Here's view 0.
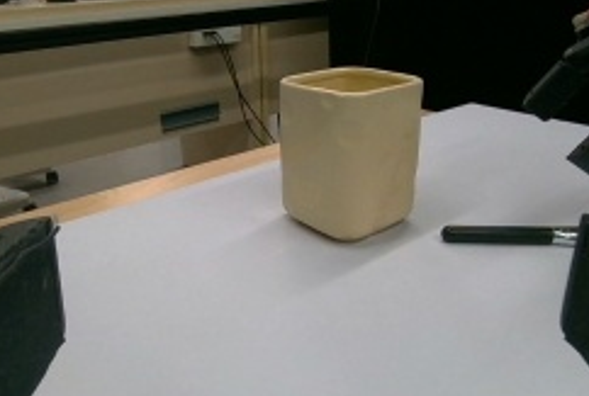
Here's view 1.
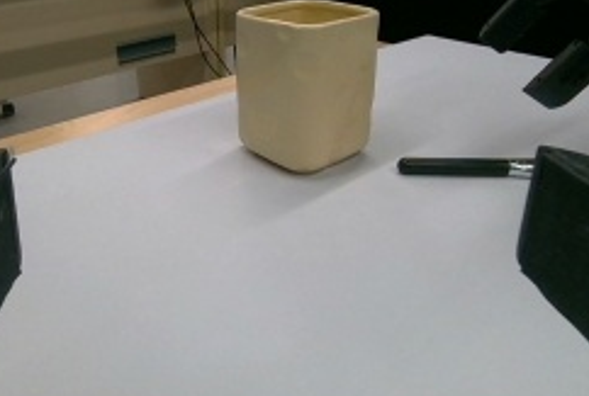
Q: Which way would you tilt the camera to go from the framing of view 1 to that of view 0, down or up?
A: up
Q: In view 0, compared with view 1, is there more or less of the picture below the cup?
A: less
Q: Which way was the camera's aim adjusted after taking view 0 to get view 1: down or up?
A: down
